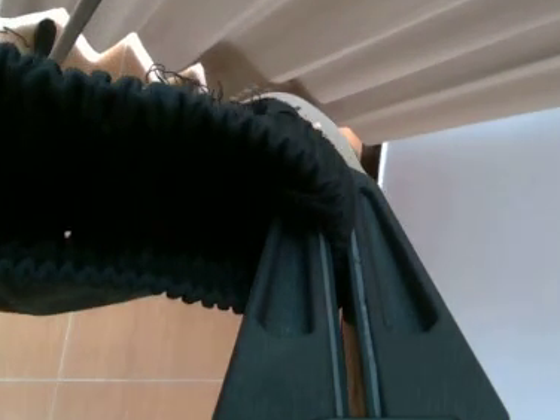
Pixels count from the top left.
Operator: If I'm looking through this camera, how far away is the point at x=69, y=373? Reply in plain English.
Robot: The distance from the camera to the point at x=69, y=373 is 43.1 inches.
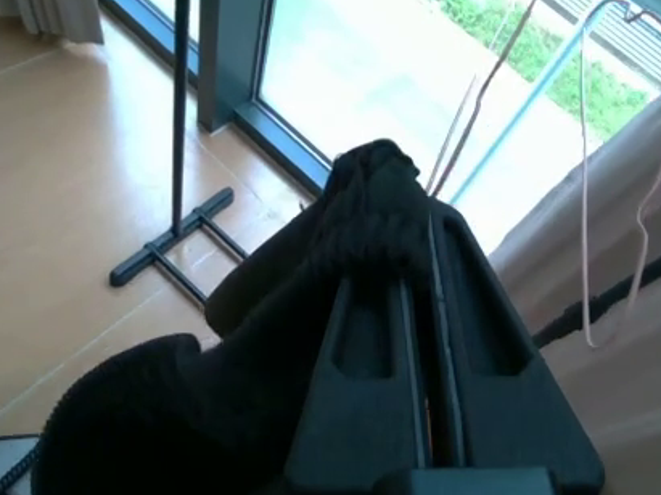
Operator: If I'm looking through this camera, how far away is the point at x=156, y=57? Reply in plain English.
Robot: The distance from the camera to the point at x=156, y=57 is 65.6 inches.
